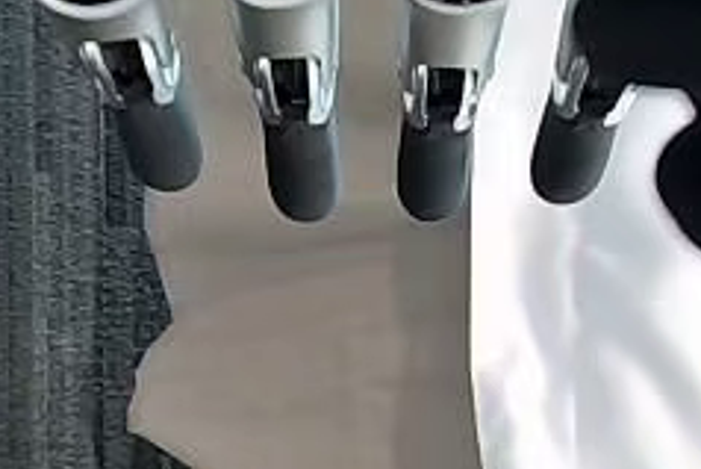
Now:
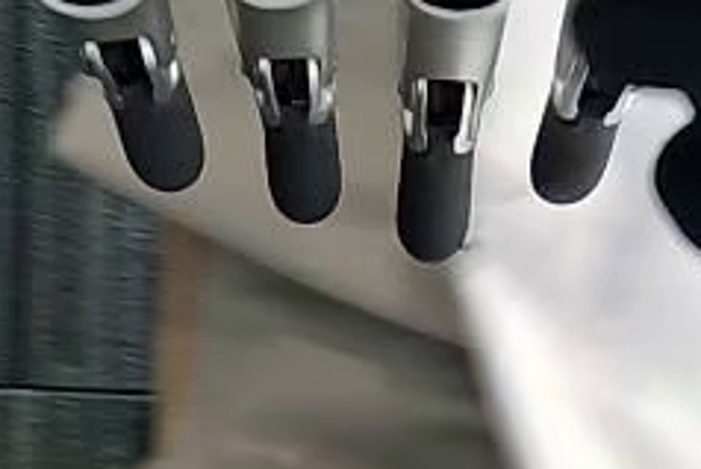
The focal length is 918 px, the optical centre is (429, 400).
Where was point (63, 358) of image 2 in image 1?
[13, 465]
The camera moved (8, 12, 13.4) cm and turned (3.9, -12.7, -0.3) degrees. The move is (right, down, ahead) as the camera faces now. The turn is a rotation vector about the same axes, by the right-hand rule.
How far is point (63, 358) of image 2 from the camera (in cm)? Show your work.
Same point in image 1: (13, 465)
Lens distortion: small
With the camera's turn undone = (13, 465) rotated by (-3.9, 12.7, 0.3) degrees = (237, 520)
Shift in x = 237 − 63 = 174 px
Pixels from centre = 237 − 429 = -192 px
Depth = (focal length × move right − pixels from centre × move ahead) / shift = (918 × 8 − (-192) × 13.4) / 174 = (7344 − (-2572.8)) / 174 = 9916.8 / 174 = 57.0 cm
